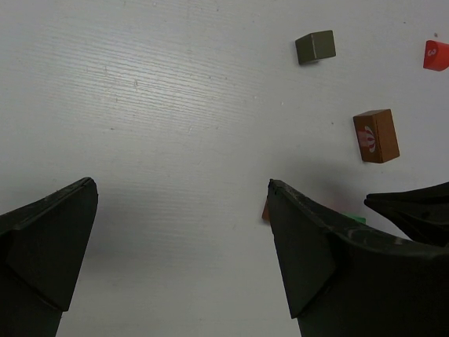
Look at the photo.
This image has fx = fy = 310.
**Reading the image from left to right, which do you come to first, the small red block at x=436, y=54 or the dark grey block at x=315, y=46?**
the dark grey block

**Which side of the brown block at x=376, y=137 do I nudge, right or left, so it ends up closer to the middle of the image?**
right

**In the picture, is moving to the dark grey block at x=315, y=46 from the centre a move towards or away from the left edge?**
away from

